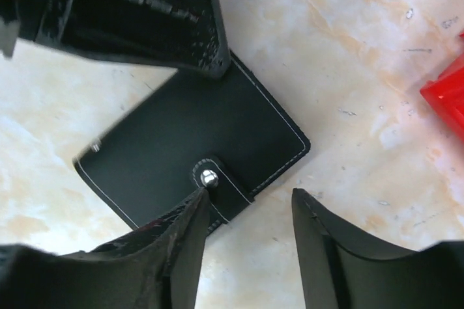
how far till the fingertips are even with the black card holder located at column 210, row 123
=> 0.034 meters
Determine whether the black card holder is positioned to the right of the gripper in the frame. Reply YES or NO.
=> NO
